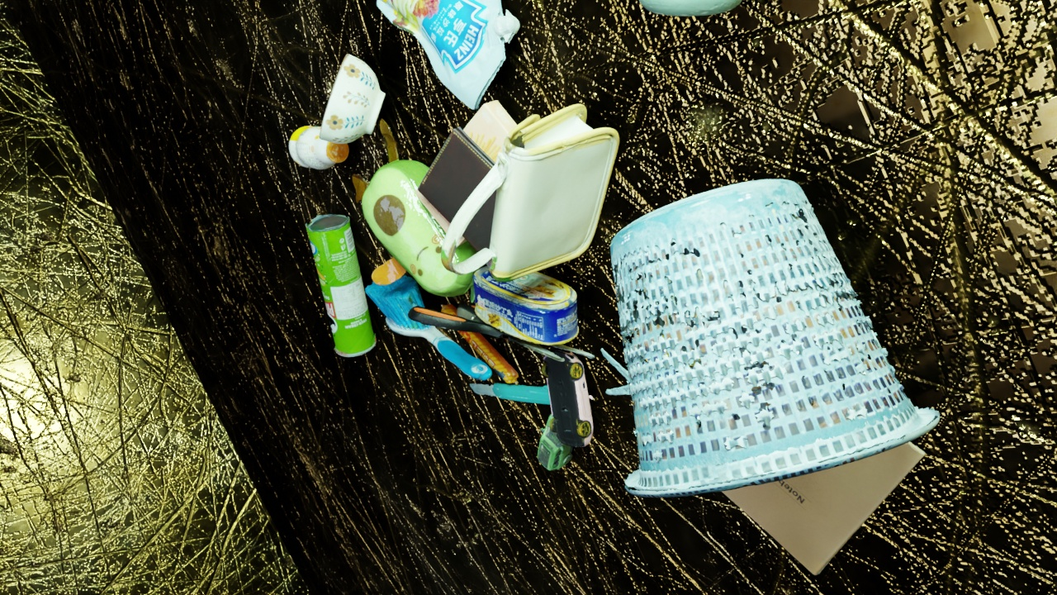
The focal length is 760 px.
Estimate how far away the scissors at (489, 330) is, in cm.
90.5
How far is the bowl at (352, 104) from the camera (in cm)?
97.3
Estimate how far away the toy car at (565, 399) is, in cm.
91.8
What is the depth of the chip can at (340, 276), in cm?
125.2
